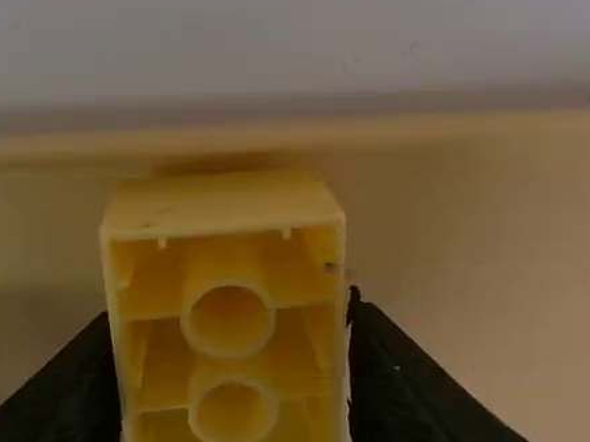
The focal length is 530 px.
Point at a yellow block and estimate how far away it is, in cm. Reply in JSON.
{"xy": [228, 244], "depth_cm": 7.3}
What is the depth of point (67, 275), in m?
0.095
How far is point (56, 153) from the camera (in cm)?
9.0
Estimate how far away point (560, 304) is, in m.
0.105
